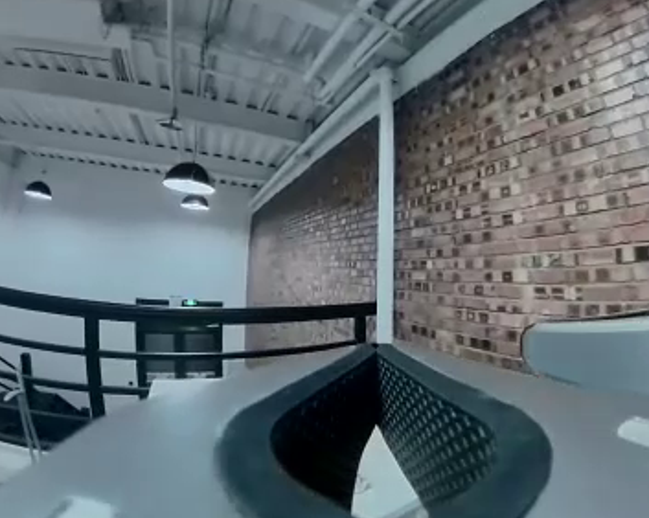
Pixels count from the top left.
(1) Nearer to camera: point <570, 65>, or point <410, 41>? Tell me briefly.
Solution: Comparing point <570, 65> with point <410, 41>, the nearer to the camera is point <570, 65>.
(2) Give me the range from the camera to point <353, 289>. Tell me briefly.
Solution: From where the picture was taken, point <353, 289> is about 2190 mm away.
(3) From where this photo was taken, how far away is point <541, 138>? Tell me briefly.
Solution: The camera sees point <541, 138> at a depth of 834 mm.
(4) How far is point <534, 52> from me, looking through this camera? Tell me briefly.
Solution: Seen from the camera, point <534, 52> lies at a depth of 786 mm.
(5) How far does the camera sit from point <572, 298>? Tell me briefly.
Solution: In camera coordinates, point <572, 298> has a depth of 761 mm.
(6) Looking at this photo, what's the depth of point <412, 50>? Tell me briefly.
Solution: Seen from the camera, point <412, 50> lies at a depth of 1583 mm.
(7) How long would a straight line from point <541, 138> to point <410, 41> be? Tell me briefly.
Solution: In the real scene, point <541, 138> and point <410, 41> are separated by 1415 mm, point to point.
